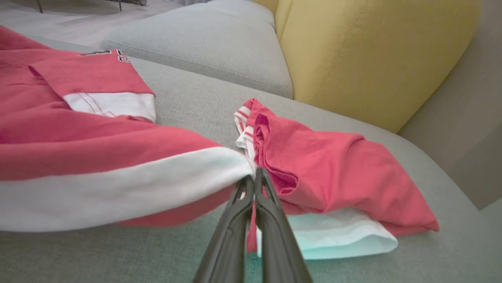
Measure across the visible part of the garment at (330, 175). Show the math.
Physical span: about 21.2 cm
Edges: (237, 144), (430, 210)
Span in pixels = sqrt((430 - 237)^2 + (210 - 144)^2) = 204 px
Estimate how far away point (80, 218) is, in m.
0.09
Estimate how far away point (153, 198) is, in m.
0.09
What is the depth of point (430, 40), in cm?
39.0
